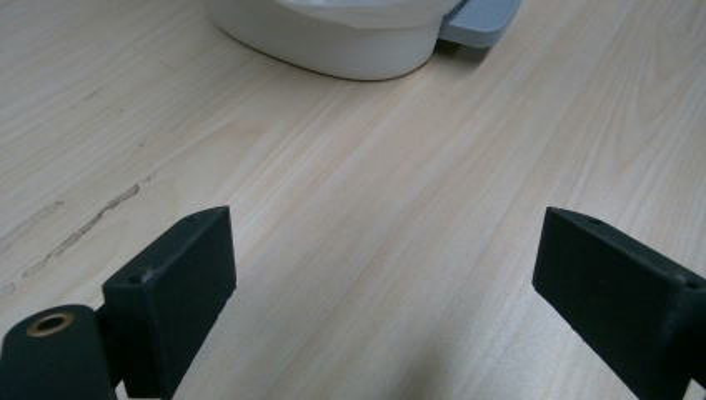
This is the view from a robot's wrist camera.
Q1. I'd like to know the distance between pixel (x=47, y=195) and pixel (x=686, y=60). (Unit: millimetres) A rough figure will do. Answer in JSON.
A1. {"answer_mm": 379}

Q2. Out of pixel (x=122, y=150) and pixel (x=442, y=290), which is closer in? Answer in JSON.
A2. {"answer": "pixel (x=442, y=290)"}

Q3. Along the viewing direction, how far away is pixel (x=45, y=305)? (Unit: millimetres) A rough figure will do. Answer in JSON.
A3. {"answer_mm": 154}

